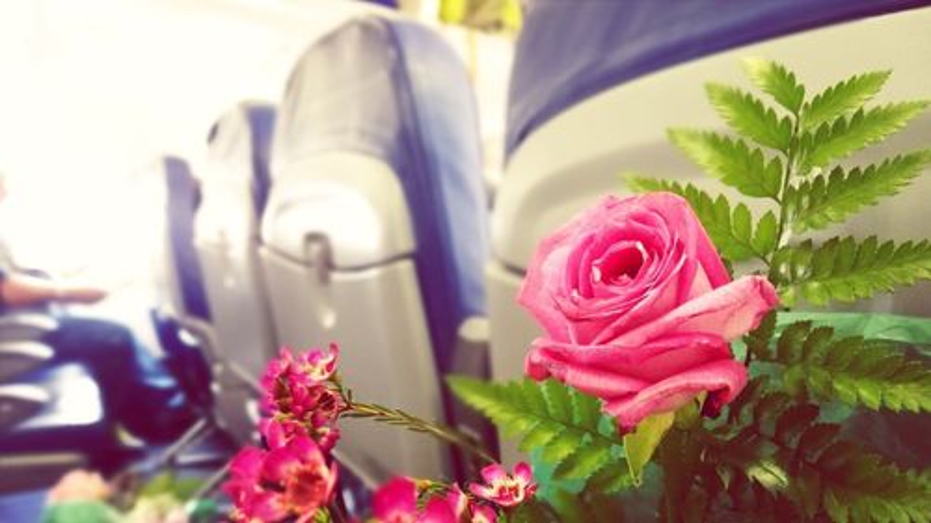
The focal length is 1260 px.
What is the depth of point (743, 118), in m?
0.36
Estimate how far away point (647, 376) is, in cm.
32.3
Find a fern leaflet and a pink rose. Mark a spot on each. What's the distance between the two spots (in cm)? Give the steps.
Fern leaflet: pixel (550, 425), depth ≈ 35.8 cm
Pink rose: pixel (639, 309), depth ≈ 32.2 cm
Difference in the image plane ≈ 4.0 cm
Depth difference = 35.8 - 32.2 = 3.6 cm
Distance = sqrt(difference in the image plane^2 + depth difference^2) = sqrt(4.0^2 + 3.6^2) = 5.4 cm
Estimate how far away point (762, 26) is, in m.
0.43
